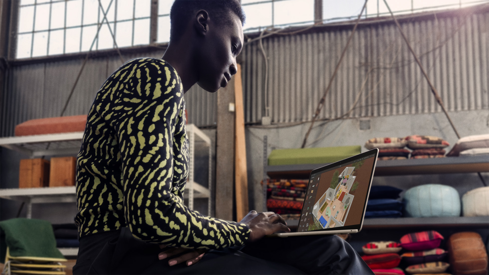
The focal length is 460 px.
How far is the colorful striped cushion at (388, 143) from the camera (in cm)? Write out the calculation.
Endpoints: (364, 144), (407, 141)
True span ≈ 27.8 cm
Span in pixels = √((407 - 364)² + (144 - 141)²) = 43 px
Depth = focal length · true span / span in pixels = 460 · 27.8 / 43 = 297.4 cm
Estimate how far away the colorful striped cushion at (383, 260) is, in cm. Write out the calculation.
Endpoints: (364, 261), (401, 258)
True span ≈ 23.0 cm
Span in pixels = √((401 - 364)² + (261 - 258)²) = 37 px
Depth = focal length · true span / span in pixels = 460 · 23.0 / 37 = 285.9 cm
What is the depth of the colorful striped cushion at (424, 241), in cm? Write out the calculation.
Endpoints: (400, 243), (443, 237)
True span ≈ 26.6 cm
Span in pixels = √((443 - 400)² + (243 - 237)²) = 43 px
Depth = focal length · true span / span in pixels = 460 · 26.6 / 43 = 284.6 cm
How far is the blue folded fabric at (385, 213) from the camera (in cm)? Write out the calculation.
Endpoints: (364, 214), (402, 213)
True span ≈ 23.5 cm
Span in pixels = √((402 - 364)² + (214 - 213)²) = 38 px
Depth = focal length · true span / span in pixels = 460 · 23.5 / 38 = 284.5 cm
